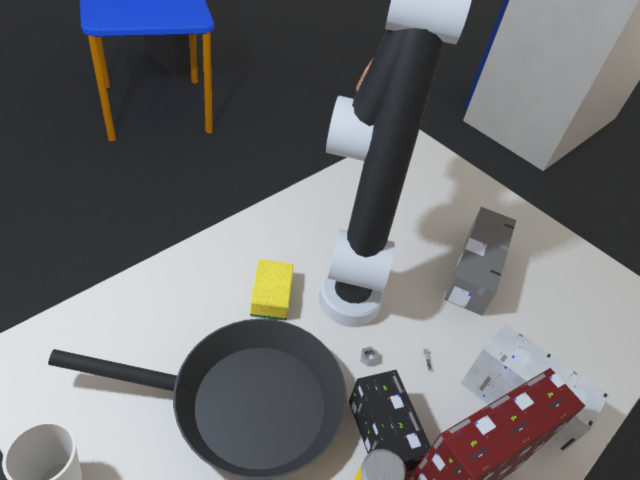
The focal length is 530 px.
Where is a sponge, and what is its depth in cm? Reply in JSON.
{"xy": [271, 290], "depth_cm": 87.1}
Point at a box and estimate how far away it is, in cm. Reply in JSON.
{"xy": [481, 261], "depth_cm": 93.6}
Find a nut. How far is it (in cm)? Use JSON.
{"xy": [370, 352], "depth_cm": 85.5}
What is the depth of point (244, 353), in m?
0.826
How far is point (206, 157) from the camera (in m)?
2.103
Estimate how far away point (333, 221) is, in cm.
105.4
